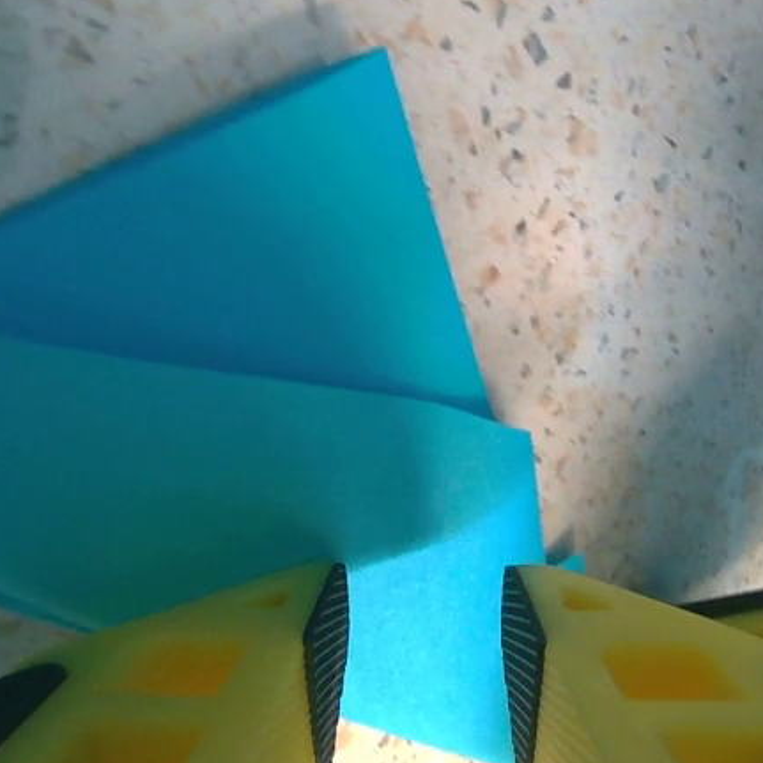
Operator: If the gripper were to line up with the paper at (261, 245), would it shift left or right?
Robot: left
